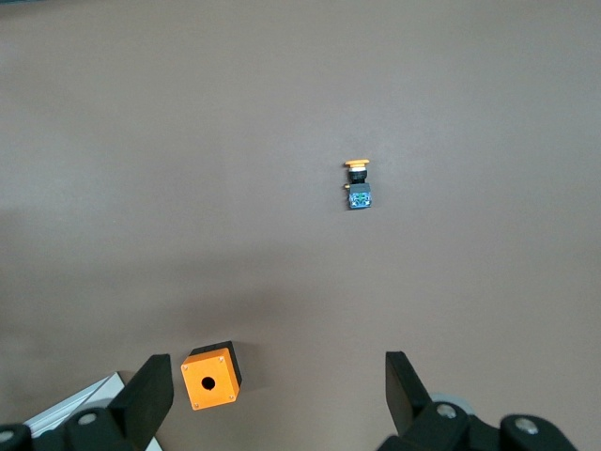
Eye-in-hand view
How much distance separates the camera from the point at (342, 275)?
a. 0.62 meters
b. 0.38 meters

a

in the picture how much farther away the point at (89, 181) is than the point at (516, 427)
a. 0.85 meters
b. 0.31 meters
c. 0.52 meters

c

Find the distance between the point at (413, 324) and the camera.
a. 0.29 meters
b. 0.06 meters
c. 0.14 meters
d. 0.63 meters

d

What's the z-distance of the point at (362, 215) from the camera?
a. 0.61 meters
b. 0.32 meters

a

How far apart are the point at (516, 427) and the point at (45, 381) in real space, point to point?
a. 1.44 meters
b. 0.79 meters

b

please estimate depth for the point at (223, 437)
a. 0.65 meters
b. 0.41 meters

a

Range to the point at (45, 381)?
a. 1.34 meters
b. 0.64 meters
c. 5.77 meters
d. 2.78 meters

b

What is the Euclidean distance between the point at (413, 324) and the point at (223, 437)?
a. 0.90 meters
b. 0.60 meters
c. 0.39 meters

c

